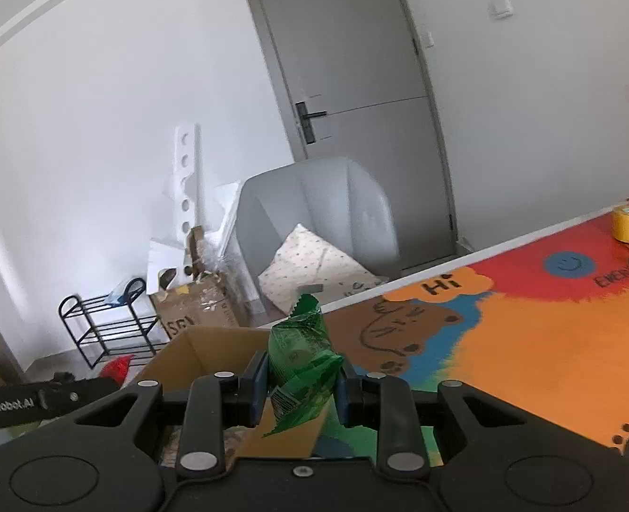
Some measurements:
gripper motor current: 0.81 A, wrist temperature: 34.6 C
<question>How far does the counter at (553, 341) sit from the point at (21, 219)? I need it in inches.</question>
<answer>101.0</answer>
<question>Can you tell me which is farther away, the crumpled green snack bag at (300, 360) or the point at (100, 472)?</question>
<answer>crumpled green snack bag at (300, 360)</answer>
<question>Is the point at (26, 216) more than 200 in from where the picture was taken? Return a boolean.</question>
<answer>False</answer>
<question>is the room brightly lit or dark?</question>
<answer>Fairly bright, indoor light.</answer>
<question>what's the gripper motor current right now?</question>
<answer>The gripper motor current is 0.81 A.</answer>
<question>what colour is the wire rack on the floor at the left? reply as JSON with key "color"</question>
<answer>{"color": "black"}</answer>
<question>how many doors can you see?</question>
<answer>There is one door.</answer>
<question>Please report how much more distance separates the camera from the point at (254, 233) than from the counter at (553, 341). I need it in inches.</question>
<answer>28.1</answer>
